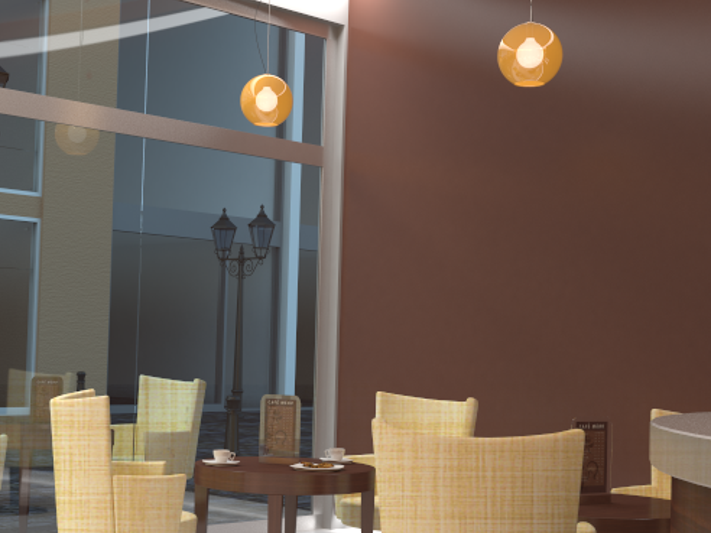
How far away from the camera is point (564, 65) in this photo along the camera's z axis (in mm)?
7703

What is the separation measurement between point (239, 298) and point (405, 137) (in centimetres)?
154

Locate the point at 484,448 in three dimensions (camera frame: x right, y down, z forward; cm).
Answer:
(40, 57, 403)

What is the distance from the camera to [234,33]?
835 centimetres

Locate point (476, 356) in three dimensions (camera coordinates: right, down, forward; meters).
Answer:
(0.75, 0.56, 8.04)

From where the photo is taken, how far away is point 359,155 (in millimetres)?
8850

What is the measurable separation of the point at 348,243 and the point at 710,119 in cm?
280

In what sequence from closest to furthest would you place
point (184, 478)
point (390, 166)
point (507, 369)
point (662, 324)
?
1. point (184, 478)
2. point (662, 324)
3. point (507, 369)
4. point (390, 166)

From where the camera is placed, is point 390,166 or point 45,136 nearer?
point 45,136

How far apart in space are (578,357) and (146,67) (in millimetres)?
3122

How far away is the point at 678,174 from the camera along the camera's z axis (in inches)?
278

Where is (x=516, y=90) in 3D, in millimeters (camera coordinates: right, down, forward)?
(984, -1081, 7953)

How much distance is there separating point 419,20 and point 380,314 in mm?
1963

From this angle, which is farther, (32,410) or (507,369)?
(507,369)

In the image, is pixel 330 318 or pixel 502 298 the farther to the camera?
pixel 330 318

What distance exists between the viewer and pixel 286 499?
6524 mm

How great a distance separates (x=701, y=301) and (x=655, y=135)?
3.19ft

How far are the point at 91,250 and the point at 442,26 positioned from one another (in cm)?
274

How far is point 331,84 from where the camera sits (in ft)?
29.5

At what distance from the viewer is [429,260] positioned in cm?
835

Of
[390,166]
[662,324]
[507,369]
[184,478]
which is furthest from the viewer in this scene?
[390,166]

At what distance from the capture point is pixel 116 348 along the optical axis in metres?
7.59

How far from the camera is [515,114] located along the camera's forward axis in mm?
7949
